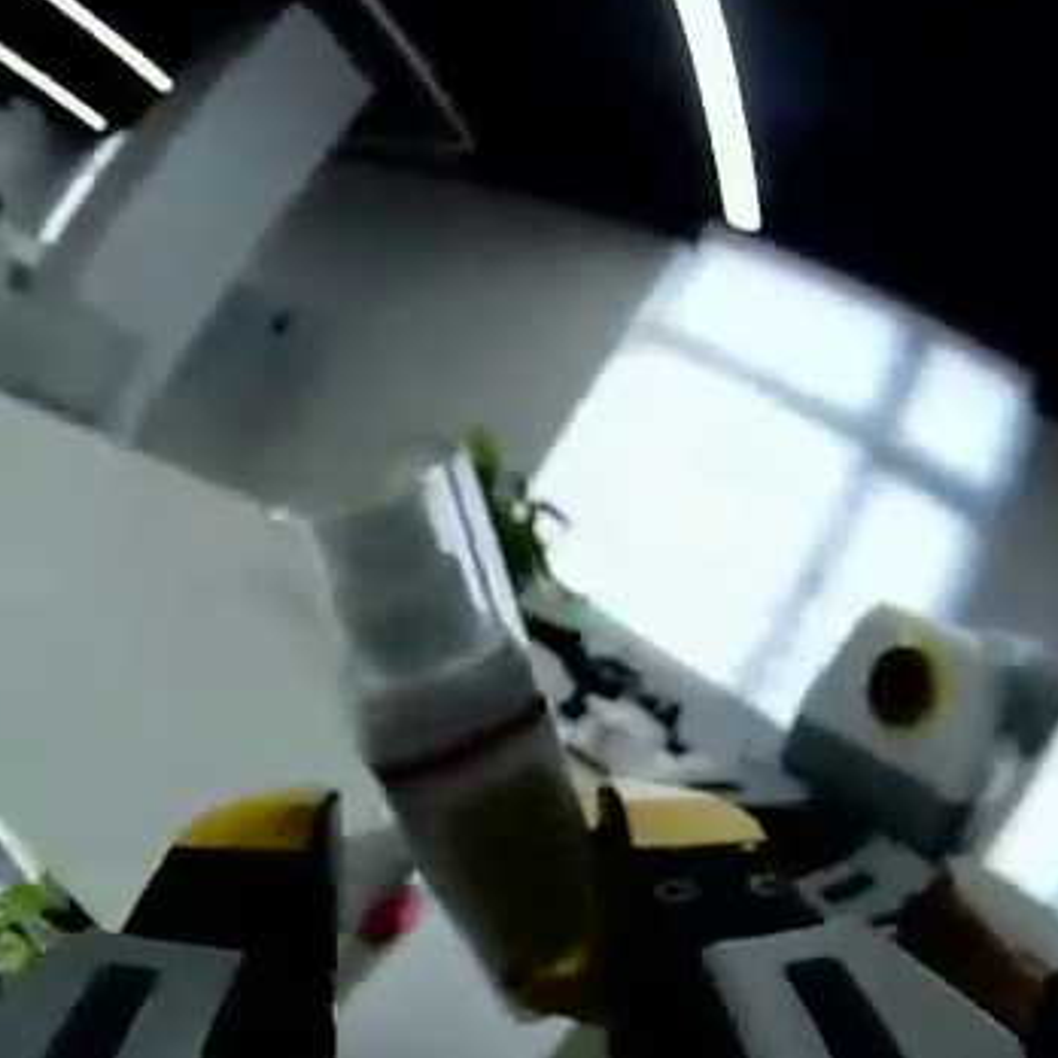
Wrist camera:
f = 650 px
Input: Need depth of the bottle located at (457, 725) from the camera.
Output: The distance from the camera to the bottle located at (457, 725) is 3.3 in.
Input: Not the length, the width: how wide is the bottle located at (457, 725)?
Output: The width of the bottle located at (457, 725) is 1.0 in.
